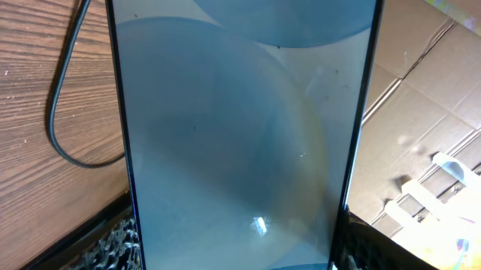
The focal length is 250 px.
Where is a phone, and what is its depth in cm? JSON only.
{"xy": [243, 71], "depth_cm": 6.7}
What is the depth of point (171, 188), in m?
0.077
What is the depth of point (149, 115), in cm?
6.9
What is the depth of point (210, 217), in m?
0.080
